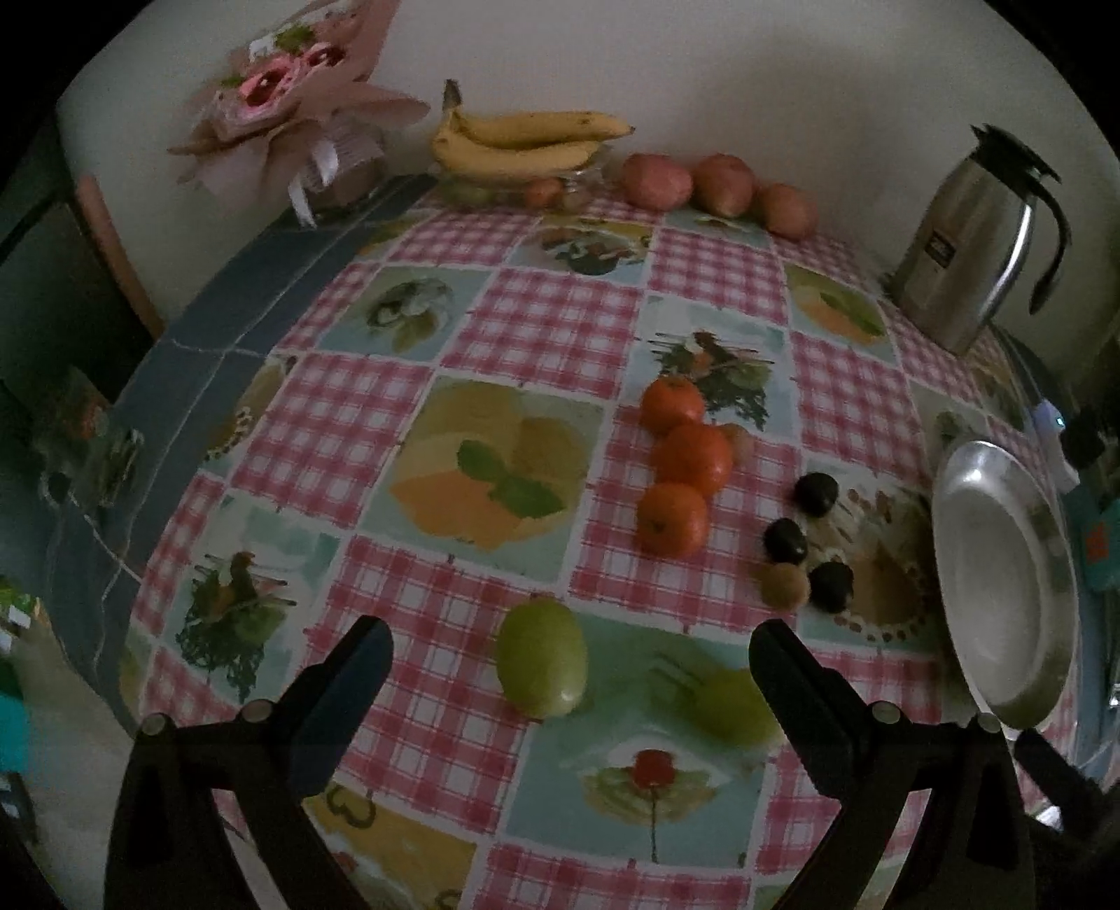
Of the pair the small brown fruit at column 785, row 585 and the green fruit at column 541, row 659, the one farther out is the small brown fruit.
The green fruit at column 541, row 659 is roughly 0.04 m across.
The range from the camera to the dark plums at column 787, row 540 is 0.20 m.
